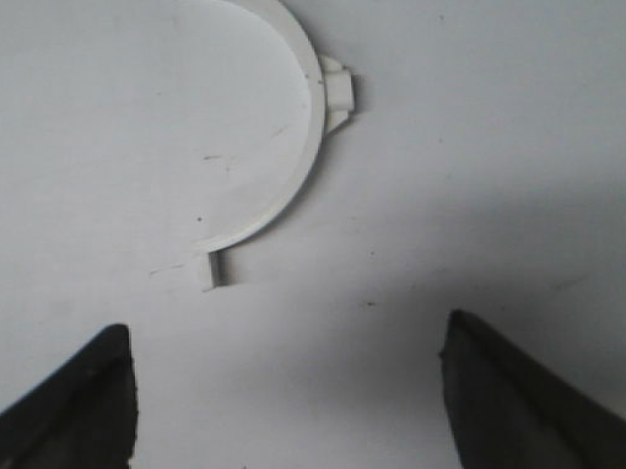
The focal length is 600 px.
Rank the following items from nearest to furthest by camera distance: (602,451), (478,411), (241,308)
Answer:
(602,451) < (478,411) < (241,308)

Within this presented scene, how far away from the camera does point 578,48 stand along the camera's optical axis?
0.273 meters

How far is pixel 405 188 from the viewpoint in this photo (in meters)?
0.273

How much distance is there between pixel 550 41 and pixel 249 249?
6.46 inches

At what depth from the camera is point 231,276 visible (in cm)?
27.2

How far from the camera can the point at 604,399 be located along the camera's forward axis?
0.273m

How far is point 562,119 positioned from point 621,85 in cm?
3.0

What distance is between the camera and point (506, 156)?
0.273 metres

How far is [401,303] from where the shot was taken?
0.273m

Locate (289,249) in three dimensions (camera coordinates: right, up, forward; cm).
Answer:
(-1.1, -0.7, 27.3)

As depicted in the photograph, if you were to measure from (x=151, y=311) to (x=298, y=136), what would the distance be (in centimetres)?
10.3

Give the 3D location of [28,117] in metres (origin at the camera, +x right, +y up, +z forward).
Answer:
(-0.131, 0.054, 0.273)

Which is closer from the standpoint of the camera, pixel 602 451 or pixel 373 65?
pixel 602 451

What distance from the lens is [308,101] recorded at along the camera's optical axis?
27.2cm

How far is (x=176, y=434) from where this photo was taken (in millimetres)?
271

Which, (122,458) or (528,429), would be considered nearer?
(528,429)

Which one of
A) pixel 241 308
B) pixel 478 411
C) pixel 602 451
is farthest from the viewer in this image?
pixel 241 308

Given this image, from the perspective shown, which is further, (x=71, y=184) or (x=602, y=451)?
(x=71, y=184)

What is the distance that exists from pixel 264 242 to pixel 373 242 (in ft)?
0.161

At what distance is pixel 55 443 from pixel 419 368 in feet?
0.695

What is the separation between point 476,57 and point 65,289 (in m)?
0.213

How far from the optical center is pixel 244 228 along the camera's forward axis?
268mm

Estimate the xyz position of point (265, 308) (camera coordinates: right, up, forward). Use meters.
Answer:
(-0.021, -0.033, 0.272)
